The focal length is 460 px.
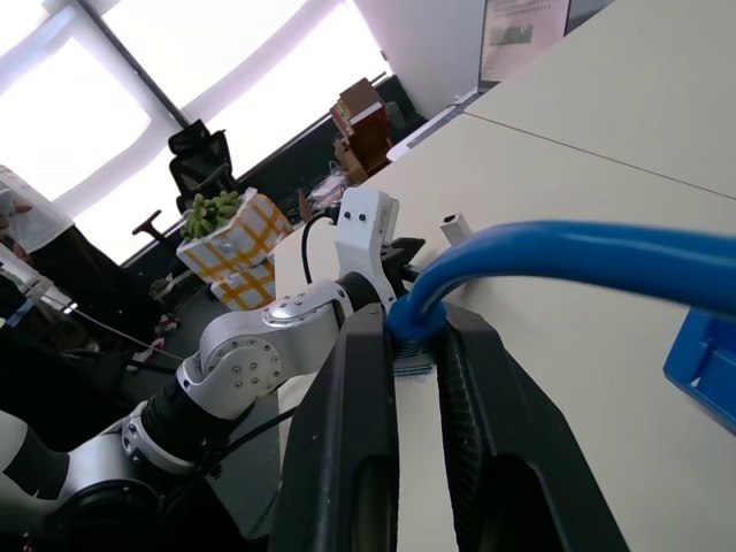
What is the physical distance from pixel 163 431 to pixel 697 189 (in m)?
0.418

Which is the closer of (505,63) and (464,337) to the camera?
(464,337)

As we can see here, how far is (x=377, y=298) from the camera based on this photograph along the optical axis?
350mm

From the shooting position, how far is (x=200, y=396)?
30.5 centimetres

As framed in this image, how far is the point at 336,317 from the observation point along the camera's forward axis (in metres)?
0.328

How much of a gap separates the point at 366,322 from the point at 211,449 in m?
0.288

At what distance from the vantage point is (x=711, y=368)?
0.190 m

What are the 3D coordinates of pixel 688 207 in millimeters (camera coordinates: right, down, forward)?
(232, -50, 322)

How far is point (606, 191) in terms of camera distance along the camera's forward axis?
0.387 metres

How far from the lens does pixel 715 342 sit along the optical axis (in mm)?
188

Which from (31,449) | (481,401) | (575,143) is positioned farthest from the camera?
(575,143)

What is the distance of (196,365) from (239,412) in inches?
1.77

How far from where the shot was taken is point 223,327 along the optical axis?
12.20 inches

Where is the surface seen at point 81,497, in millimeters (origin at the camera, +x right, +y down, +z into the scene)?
(-177, 139, 283)

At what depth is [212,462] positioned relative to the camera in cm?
33.1

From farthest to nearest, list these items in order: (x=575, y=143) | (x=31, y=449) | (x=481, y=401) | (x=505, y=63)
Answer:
(x=505, y=63) → (x=575, y=143) → (x=31, y=449) → (x=481, y=401)

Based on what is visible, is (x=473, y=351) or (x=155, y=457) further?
(x=155, y=457)

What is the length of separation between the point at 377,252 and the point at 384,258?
0.020 m

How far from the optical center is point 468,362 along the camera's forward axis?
0.236 ft

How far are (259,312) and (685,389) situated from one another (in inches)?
10.01

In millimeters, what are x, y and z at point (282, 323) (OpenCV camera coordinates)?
(-55, 32, 311)

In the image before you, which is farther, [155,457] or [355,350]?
[155,457]
